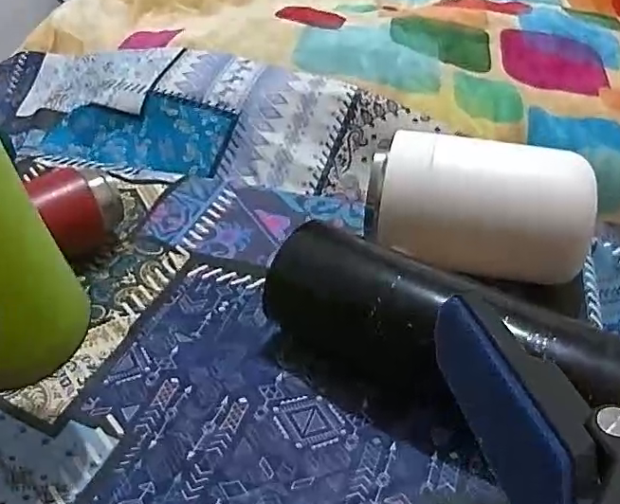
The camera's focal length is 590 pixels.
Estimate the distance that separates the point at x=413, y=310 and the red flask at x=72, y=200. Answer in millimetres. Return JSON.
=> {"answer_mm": 223}
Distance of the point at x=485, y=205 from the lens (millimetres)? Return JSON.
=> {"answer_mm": 321}
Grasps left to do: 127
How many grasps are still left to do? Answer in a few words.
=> 127 grasps
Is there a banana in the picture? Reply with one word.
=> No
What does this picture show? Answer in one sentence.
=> Several smooth, rounded containers in different colours lie on a patterned patchwork cloth, with part of a gripper in view.
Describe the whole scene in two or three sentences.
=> A patchwork-style cloth with blue, white and cream patterns is spread out, with a brightly coloured fabric behind it. White, black, red and green rounded objects rest on or stand out against it. A dark blue and black gripper finger reaches in from the lower right.
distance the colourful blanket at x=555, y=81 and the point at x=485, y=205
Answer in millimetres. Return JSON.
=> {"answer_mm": 484}
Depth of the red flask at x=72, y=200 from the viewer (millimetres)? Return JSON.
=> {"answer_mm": 350}
